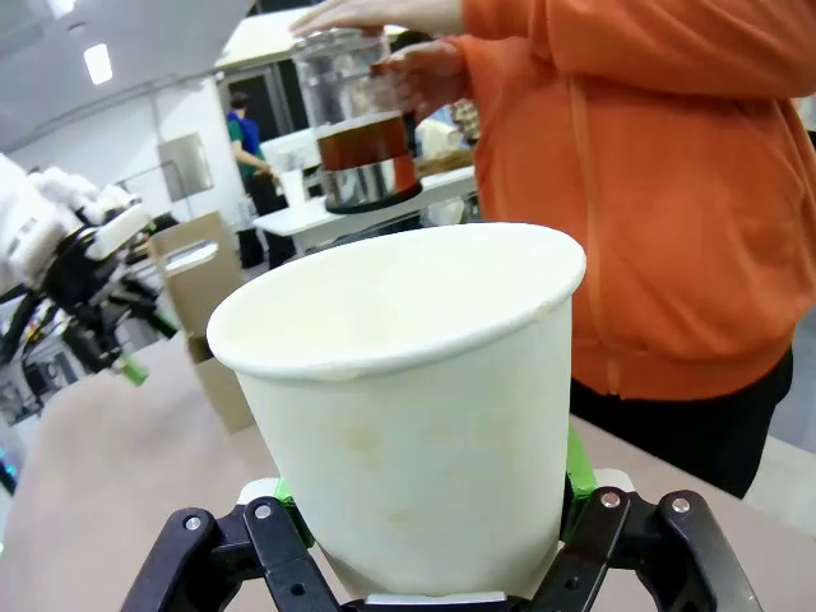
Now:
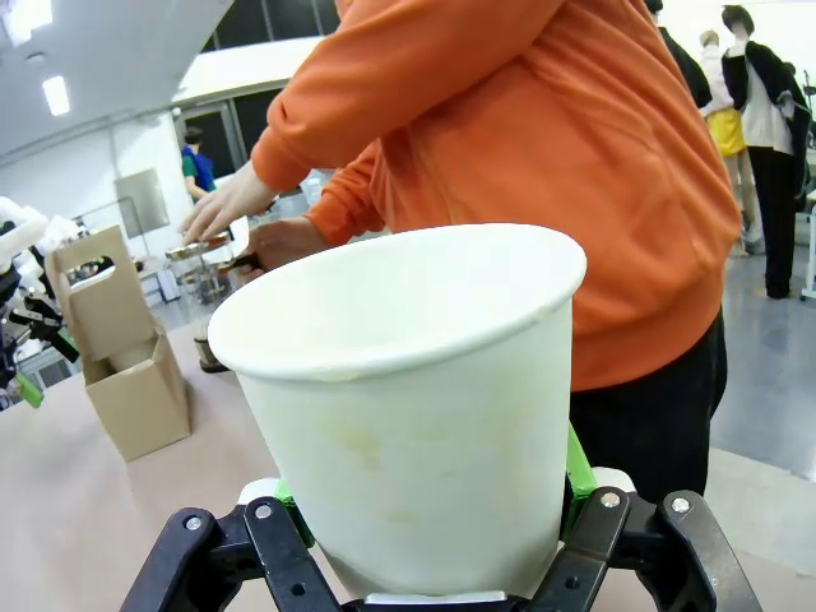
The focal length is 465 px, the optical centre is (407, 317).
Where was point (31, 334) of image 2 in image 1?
[129, 314]
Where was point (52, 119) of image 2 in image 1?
[94, 87]
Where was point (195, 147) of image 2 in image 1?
[241, 111]
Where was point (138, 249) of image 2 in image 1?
[181, 212]
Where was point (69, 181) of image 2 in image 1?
[112, 147]
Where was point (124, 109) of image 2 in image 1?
[166, 74]
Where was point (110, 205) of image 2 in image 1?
[153, 170]
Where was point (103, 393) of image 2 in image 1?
[213, 370]
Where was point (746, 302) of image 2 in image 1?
hidden
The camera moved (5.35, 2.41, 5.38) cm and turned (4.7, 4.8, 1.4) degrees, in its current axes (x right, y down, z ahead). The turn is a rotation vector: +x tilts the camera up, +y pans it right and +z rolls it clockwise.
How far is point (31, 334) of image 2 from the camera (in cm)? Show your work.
In image 1: (129, 314)
Lens distortion: too large to triangulate
Estimated depth ≈ 40.6 cm
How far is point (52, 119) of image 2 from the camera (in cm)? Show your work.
In image 1: (94, 87)
Lens distortion: too large to triangulate
Estimated depth ≈ 372.7 cm
